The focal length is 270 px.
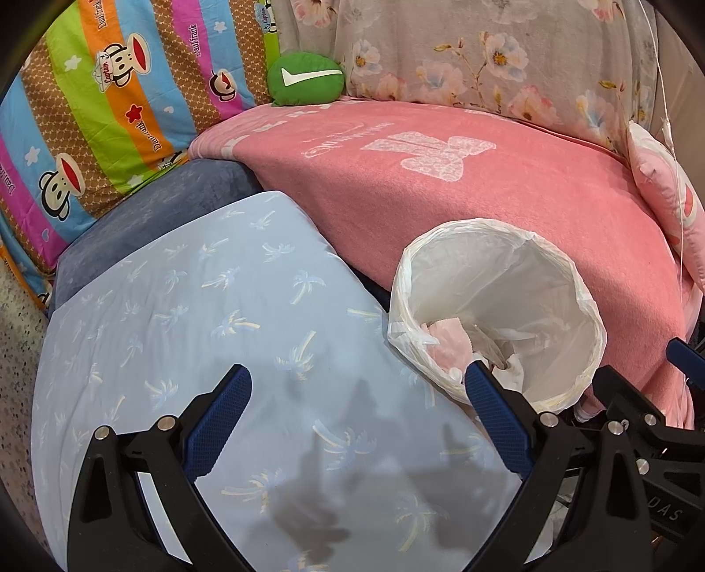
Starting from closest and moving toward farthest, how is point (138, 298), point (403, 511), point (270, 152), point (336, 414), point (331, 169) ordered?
1. point (403, 511)
2. point (336, 414)
3. point (138, 298)
4. point (331, 169)
5. point (270, 152)

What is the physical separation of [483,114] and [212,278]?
3.090 ft

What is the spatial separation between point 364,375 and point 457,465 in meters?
0.11

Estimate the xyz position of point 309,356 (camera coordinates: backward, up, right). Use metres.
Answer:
(-0.245, -0.064, -0.045)

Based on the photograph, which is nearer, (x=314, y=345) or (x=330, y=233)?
(x=314, y=345)

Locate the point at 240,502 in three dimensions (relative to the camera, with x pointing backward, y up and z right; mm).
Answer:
(-151, -173, -95)

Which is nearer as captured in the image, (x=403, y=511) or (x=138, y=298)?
(x=403, y=511)

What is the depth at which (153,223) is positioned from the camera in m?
0.54

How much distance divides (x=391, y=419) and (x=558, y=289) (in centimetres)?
27.5

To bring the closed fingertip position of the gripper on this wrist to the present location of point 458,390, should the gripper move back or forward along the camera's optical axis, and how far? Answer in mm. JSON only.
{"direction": "forward", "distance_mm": 65}

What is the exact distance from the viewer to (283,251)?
1.168ft

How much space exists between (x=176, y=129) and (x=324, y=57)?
73.0 cm

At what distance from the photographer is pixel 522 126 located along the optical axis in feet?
2.04

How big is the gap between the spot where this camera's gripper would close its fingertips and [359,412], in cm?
10.2

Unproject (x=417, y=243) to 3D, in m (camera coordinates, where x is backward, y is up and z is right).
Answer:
(-0.305, 0.050, 0.067)

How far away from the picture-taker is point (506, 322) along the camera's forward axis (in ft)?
1.32

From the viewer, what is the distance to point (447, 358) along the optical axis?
0.39 m

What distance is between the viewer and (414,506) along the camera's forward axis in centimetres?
14.8

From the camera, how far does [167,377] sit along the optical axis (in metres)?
0.23

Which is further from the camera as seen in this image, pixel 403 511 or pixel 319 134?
pixel 319 134

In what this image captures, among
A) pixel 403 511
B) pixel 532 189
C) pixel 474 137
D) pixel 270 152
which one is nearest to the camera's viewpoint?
pixel 403 511

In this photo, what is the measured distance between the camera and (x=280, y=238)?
0.38 m

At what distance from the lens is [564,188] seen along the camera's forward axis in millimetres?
371

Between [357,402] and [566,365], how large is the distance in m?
0.25

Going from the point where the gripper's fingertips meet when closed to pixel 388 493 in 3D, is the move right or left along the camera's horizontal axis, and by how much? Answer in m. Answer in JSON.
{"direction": "right", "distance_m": 0.023}

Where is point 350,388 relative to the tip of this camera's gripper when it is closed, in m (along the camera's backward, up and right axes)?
(-0.091, -0.052, -0.007)

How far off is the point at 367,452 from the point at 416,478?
44mm
